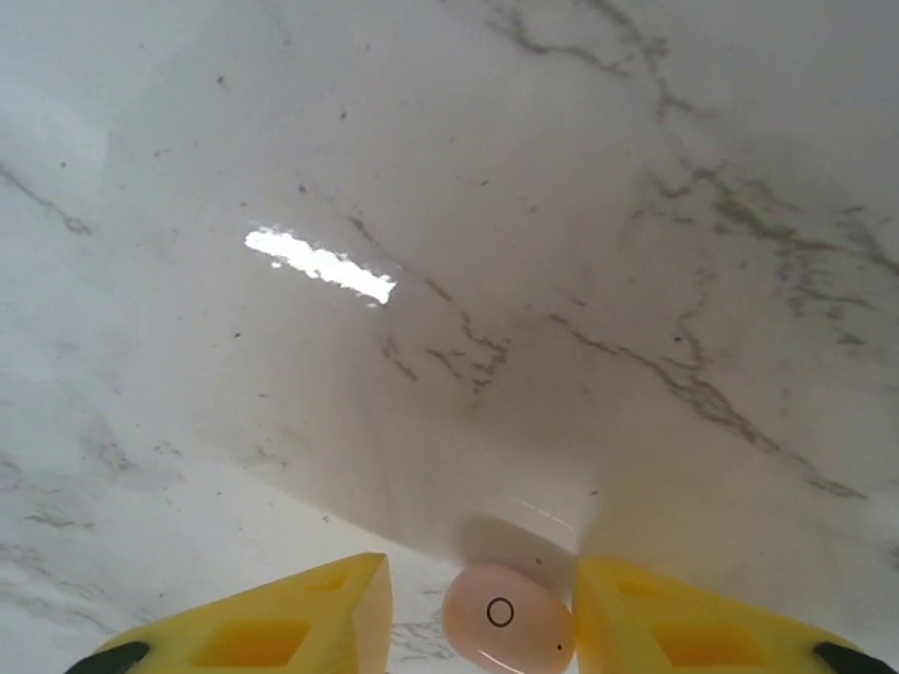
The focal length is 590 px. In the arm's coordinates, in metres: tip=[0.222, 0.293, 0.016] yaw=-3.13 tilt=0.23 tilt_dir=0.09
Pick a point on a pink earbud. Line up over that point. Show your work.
Pink earbud: at (508, 622)
Where the gripper would land: (488, 574)
Offset right in the picture ≈ 0.004 m
Offset up in the picture ≈ -0.003 m
Picture right, in the arm's axes = (cos(yaw), sin(yaw)) = (cos(-3.13), sin(-3.13)) = (-1.000, -0.012)
Picture up, in the arm's axes = (-sin(yaw), cos(yaw)) = (0.012, -1.000)
Move = offset right × picture right + offset up × picture up = 0.004 × (-1.000, -0.012) + (-0.003) × (0.012, -1.000) = (-0.004, 0.003) m
Target = tip + move = (0.222, 0.293) + (-0.004, 0.003) = (0.218, 0.296) m
Distance to move = √((-0.004)² + 0.003²) = 0.005 m
Lined up before moving (within 0.02 m)? 0.005 < 0.02, so yes
